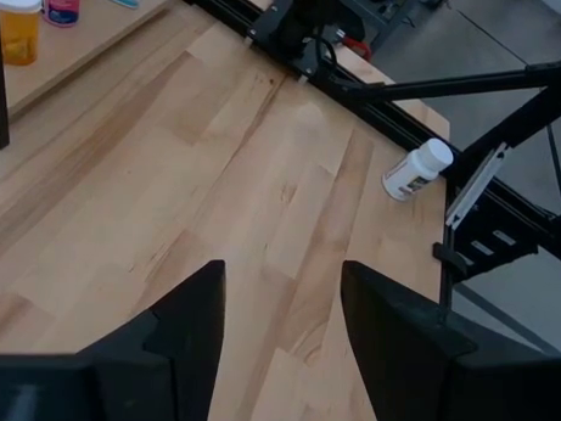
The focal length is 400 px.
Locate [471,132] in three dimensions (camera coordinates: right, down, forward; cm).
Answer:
(130.4, -53.8, 279.5)

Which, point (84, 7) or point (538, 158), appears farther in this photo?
point (538, 158)

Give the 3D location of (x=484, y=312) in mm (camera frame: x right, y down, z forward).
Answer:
(963, 481, 1924)

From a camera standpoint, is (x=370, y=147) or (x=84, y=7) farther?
(x=370, y=147)

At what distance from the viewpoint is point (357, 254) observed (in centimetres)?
51.2

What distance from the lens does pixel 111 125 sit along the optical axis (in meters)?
0.427

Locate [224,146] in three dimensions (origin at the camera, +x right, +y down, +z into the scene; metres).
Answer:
(-0.071, -0.080, 0.494)

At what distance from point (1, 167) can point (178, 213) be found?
0.169 meters

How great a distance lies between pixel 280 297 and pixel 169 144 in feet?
0.709

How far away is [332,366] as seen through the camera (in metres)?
0.411

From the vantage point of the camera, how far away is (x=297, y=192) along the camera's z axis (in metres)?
0.516

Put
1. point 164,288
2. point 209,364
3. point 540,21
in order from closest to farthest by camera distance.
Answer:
point 209,364
point 164,288
point 540,21

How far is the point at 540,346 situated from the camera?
2002 mm

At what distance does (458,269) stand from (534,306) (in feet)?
6.354

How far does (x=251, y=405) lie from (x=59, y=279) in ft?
0.662

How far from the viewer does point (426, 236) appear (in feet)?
1.975

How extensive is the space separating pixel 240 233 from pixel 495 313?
1.918 meters

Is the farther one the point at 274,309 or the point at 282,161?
the point at 282,161

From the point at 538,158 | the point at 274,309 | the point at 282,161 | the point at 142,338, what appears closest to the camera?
the point at 142,338

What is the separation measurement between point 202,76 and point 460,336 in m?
0.538

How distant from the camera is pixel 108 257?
352 millimetres

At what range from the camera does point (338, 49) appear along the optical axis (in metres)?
0.755

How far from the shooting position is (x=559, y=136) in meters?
3.603
